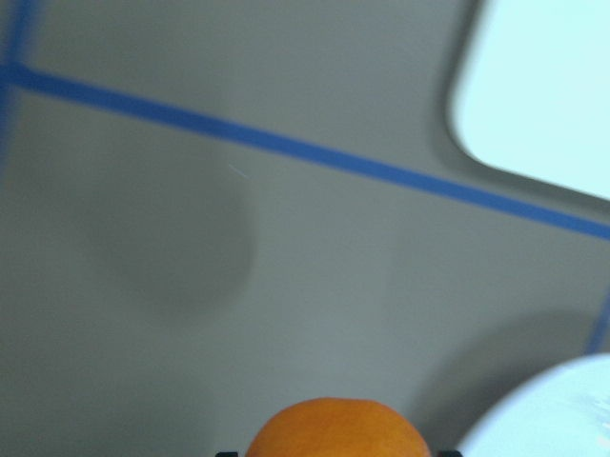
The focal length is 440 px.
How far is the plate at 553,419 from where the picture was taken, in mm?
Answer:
302 millimetres
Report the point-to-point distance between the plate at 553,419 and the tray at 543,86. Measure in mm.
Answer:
220 millimetres
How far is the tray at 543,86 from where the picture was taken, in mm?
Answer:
262 millimetres
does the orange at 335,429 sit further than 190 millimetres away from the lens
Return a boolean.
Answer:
false
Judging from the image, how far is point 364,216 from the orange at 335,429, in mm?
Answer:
134 millimetres
